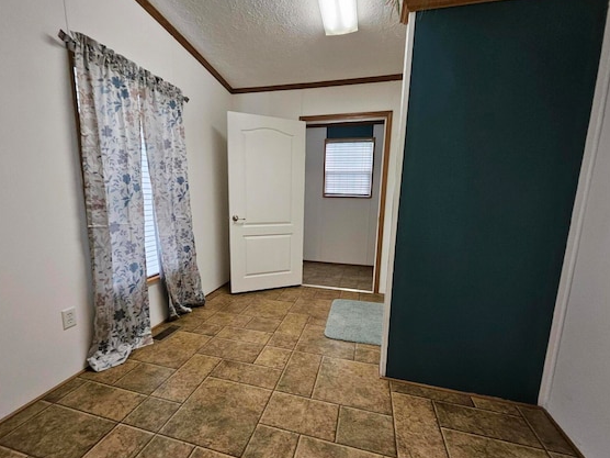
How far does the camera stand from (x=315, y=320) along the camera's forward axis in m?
2.41

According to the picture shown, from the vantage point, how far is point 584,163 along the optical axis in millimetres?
1344

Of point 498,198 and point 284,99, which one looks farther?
point 284,99

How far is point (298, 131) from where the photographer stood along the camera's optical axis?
9.91 feet

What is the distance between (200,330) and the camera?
215cm

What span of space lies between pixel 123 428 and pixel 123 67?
84.5 inches

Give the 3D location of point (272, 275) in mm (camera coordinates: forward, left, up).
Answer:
(3126, 407, -564)

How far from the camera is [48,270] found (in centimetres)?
137

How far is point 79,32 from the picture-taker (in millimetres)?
1495

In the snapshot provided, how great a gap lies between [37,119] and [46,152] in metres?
0.17

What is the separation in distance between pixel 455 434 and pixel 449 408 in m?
0.18

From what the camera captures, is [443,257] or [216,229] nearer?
[443,257]

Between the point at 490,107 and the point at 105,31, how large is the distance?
7.72 feet

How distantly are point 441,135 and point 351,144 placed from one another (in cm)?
291

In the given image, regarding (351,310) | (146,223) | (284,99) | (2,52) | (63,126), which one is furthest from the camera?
(284,99)

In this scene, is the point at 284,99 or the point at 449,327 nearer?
the point at 449,327

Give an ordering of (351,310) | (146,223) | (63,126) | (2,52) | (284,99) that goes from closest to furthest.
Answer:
1. (2,52)
2. (63,126)
3. (146,223)
4. (351,310)
5. (284,99)

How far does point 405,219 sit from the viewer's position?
5.08 feet

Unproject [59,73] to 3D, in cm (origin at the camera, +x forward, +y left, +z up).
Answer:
(141, 138, 87)

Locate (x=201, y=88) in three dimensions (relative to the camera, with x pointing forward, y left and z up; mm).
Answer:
(2642, 1070, 1424)

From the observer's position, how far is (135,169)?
5.90 feet

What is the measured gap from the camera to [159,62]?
2100mm

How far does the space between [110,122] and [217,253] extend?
5.77ft
